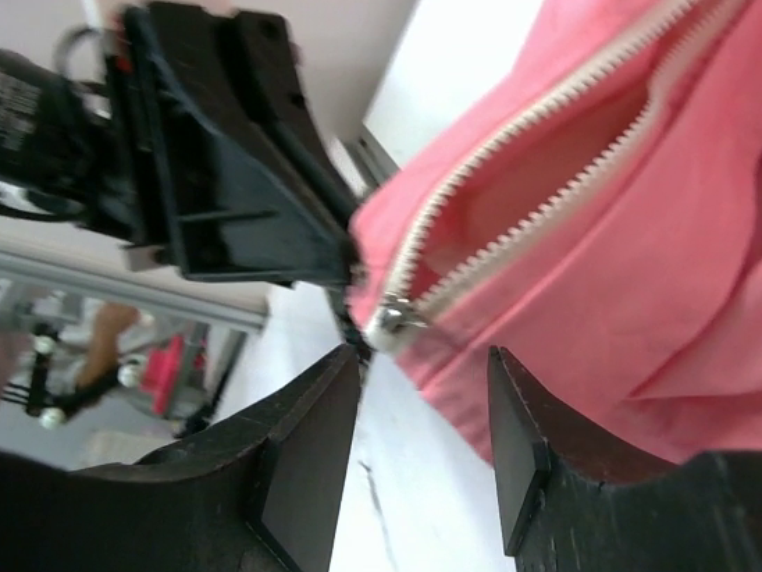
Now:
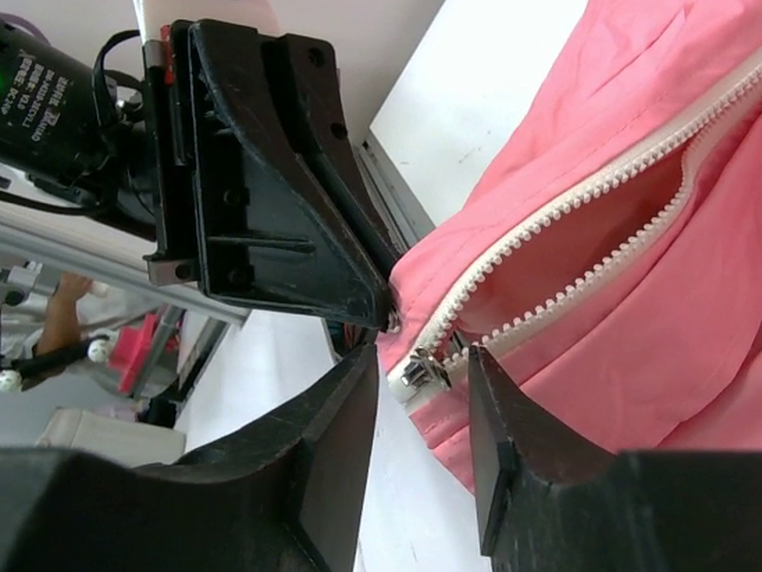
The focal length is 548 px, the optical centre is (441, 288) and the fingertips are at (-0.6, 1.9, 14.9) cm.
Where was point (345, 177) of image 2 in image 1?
[305, 142]
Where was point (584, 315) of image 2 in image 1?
[553, 244]
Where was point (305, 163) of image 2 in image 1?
[263, 131]
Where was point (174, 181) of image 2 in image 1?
[140, 172]
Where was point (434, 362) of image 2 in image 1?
[405, 303]
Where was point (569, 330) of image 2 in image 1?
[538, 261]
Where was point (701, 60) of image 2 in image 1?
out of view
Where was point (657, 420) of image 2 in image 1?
[647, 352]
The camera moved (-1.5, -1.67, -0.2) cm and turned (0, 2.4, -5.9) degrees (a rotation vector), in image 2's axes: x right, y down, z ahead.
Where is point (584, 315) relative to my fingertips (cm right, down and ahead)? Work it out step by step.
Match in image 1: (553, 244)
Lens distortion: small
With the camera's turn undone = (553, 244) rotated by (0, -2.4, 5.9) degrees = (533, 255)
Disparity in y = 255 - 315 = -60 px
Pixels from centre = 255 - 288 = -33 px
Depth = (focal length × move down - pixels from centre × move ahead) / disparity = (548 × (-1.67) - (-33) × (-0.2)) / (-60) = (-915.16 - 6.6) / (-60) = -921.76 / (-60) = 15.4 cm
Right of the camera = (x - centre x) × depth / focal length = (584 - 441) × 15.4 / 548 = 4.0 cm
Down from the camera = (y - centre y) × depth / focal length = (315 - 288) × 15.4 / 548 = 0.8 cm
From the fingertips = (right, down, depth) - fingertips = (4.0, 0.8, 15.4) - (-0.6, 1.9, 14.9) = (4.6, -1.1, 0.5) cm
Would closing now pinch that exact spot? maybe
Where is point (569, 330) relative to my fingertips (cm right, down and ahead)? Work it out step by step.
Match in image 1: (538, 261)
Lens distortion: small
With the camera's turn undone = (538, 261) rotated by (0, -2.4, 5.9) degrees = (517, 270)
Disparity in y = 270 - 330 = -60 px
Pixels from centre = 270 - 288 = -18 px
Depth = (focal length × move down - pixels from centre × move ahead) / disparity = (548 × (-1.67) - (-18) × (-0.2)) / (-60) = (-915.16 - 3.6) / (-60) = -918.76 / (-60) = 15.3 cm
Right of the camera = (x - centre x) × depth / focal length = (569 - 441) × 15.3 / 548 = 3.6 cm
Down from the camera = (y - centre y) × depth / focal length = (330 - 288) × 15.3 / 548 = 1.2 cm
From the fingertips = (right, down, depth) - fingertips = (3.6, 1.2, 15.3) - (-0.6, 1.9, 14.9) = (4.2, -0.7, 0.4) cm
Would closing now pinch that exact spot? maybe
